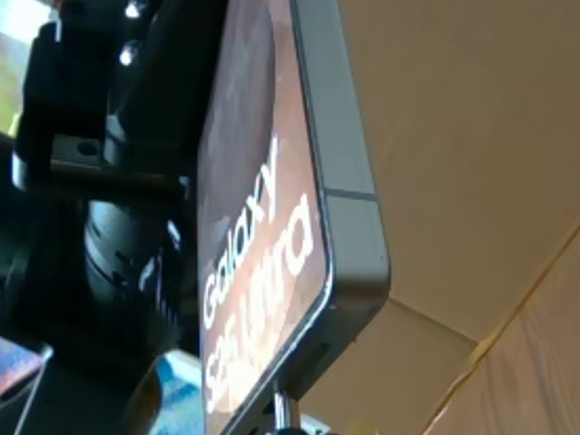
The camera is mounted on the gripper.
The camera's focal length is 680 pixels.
Along the viewing direction, how far away is the point at <43, 219>?
0.253 meters.

Which has the larger depth value, the point at <570, 34> or the point at <276, 215>?
The point at <570, 34>.

Estimate the camera's range to the point at <362, 215>.
0.085 meters.

What depth does the camera see the point at <101, 267> at?
0.235 meters.

The point at <362, 215> and the point at <484, 337>: distance?
0.758 meters.

